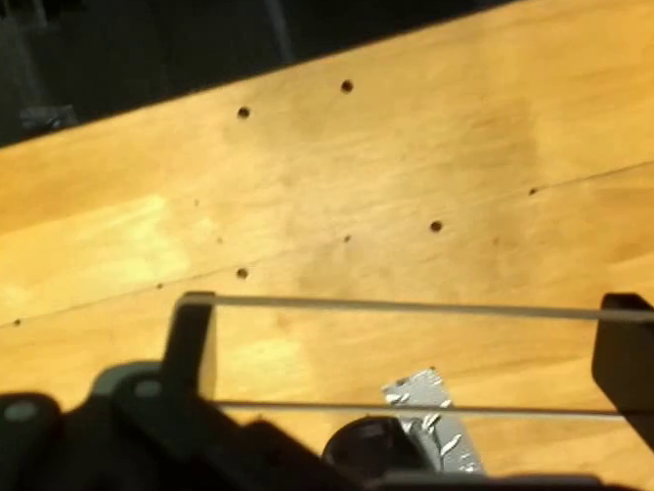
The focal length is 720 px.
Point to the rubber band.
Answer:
[408,306]

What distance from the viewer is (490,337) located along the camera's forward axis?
23.99 inches

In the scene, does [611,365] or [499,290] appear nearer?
[611,365]

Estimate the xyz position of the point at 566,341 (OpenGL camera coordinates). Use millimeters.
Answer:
(196, -79, -612)

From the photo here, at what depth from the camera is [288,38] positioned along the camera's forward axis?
1484 mm

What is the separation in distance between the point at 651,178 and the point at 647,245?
0.055 m

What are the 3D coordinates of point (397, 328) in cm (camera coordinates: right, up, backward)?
(5.8, -6.8, -60.7)

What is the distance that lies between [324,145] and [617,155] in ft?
0.723

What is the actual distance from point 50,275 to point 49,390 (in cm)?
11.2

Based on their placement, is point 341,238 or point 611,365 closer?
point 611,365

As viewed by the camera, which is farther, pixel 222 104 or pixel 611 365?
pixel 222 104

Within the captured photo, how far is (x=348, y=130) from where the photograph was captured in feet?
1.788

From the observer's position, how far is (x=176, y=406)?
0.360 feet

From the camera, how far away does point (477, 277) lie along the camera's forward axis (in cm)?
58.9

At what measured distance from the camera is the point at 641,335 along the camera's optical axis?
0.147 meters

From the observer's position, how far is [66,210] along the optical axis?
0.565 meters

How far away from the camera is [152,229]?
0.570 m

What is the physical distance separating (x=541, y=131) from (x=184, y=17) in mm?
1097
